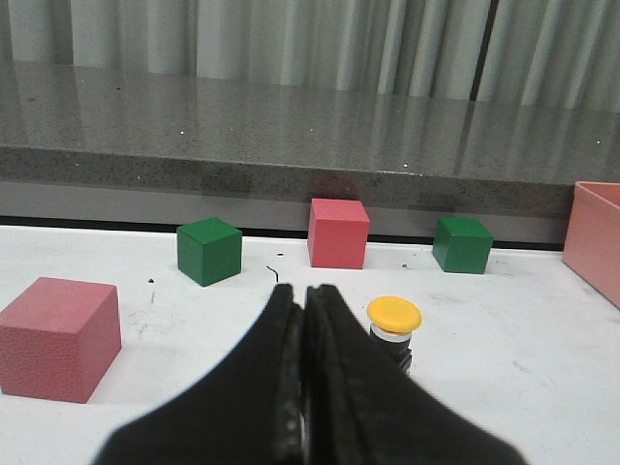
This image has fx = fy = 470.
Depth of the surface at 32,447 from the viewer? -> The surface at 32,447 sits about 0.293 meters away.
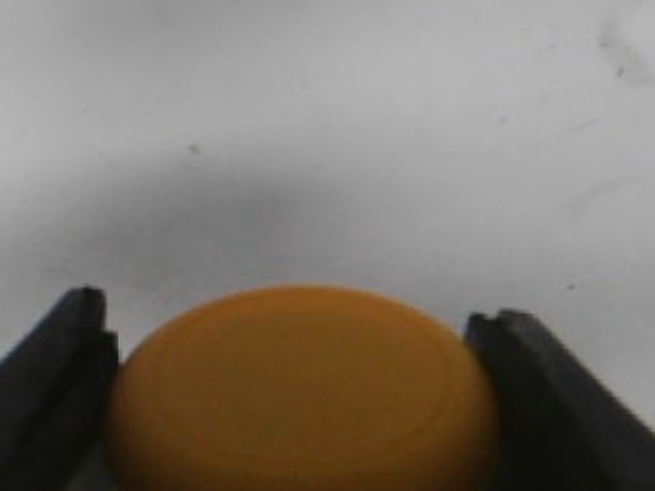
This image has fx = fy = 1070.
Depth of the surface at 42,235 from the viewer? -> The surface at 42,235 sits about 0.219 meters away.
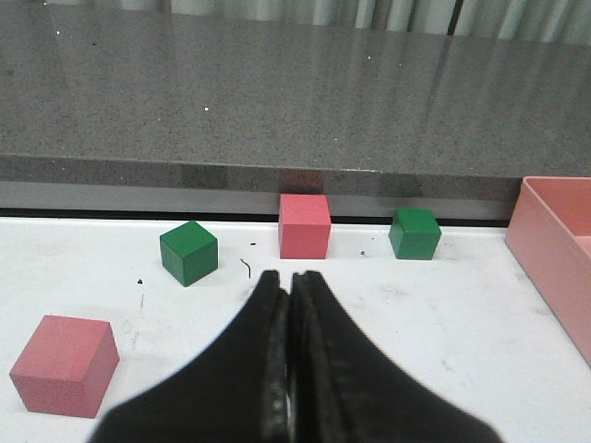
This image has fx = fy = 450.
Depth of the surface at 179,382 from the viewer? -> The surface at 179,382 sits about 0.067 meters away.
